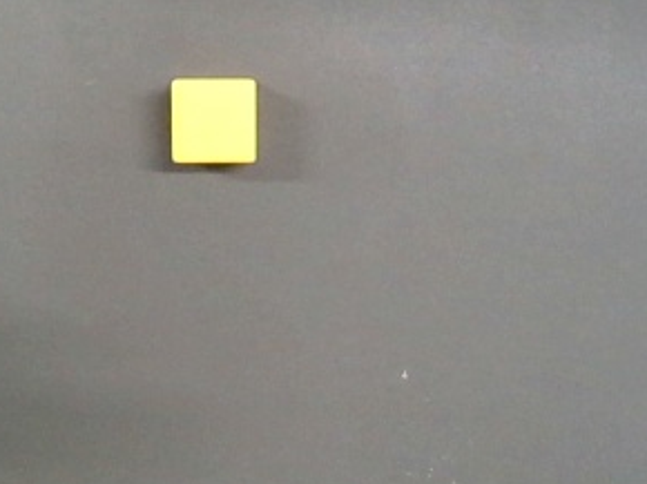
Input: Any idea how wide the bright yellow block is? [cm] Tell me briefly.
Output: The bright yellow block is roughly 5.0 centimetres across.
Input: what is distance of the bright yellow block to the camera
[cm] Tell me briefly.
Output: The z-distance from the camera to the bright yellow block is 51.9 centimetres.
